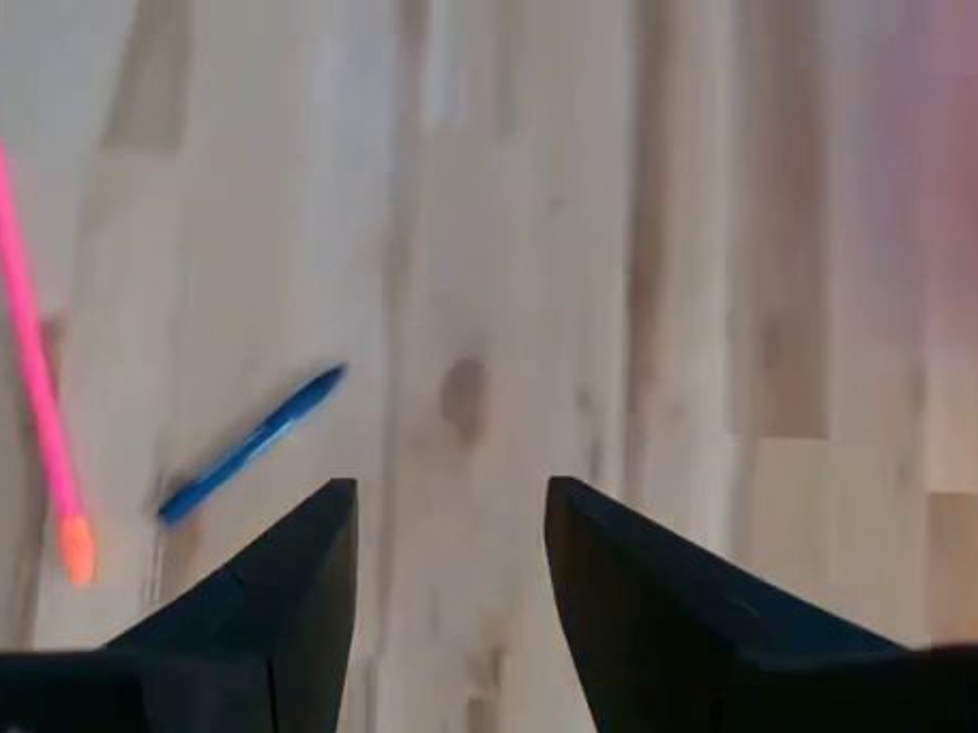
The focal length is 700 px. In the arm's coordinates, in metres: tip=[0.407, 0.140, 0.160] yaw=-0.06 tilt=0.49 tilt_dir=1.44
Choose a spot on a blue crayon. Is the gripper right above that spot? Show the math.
Blue crayon: pixel (249, 446)
Going straight down, the gripper lands at: (405, 489)
Gap right in the picture ~ -0.060 m
Gap up in the picture ~ 0.015 m
Picture right, in the arm's axes = (cos(yaw), sin(yaw)) = (cos(-0.06), sin(-0.06)) = (0.998, -0.060)
Picture up, in the arm's axes = (-sin(yaw), cos(yaw)) = (0.060, 0.998)
Move = gap right * picture right + gap up * picture up = -0.060 * (0.998, -0.060) + 0.015 * (0.060, 0.998) = (-0.059, 0.019) m
New position = tip + move = (0.407, 0.140) + (-0.059, 0.019) = (0.348, 0.159) m
Distance to move = sqrt((-0.059)**2 + 0.019**2) = 0.062 m
Lined up (within 0.02 m)? 0.062 >= 0.02, so no
